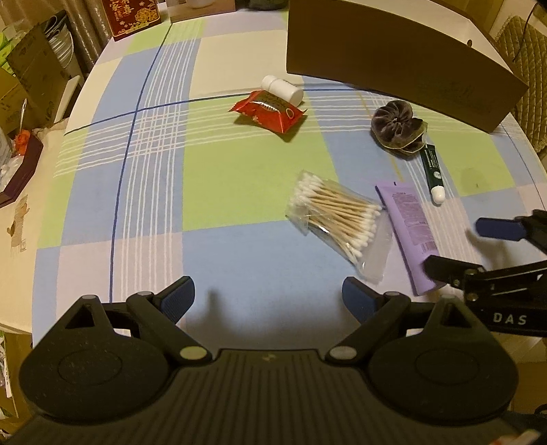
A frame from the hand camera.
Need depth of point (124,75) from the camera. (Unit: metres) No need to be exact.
0.30 metres
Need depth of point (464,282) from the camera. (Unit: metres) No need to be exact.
0.12 metres
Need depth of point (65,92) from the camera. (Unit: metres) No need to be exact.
0.79 metres
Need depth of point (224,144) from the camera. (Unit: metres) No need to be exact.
0.25 metres
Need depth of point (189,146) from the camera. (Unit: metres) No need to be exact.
0.25 metres
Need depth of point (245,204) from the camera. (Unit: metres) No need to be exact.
0.22 metres
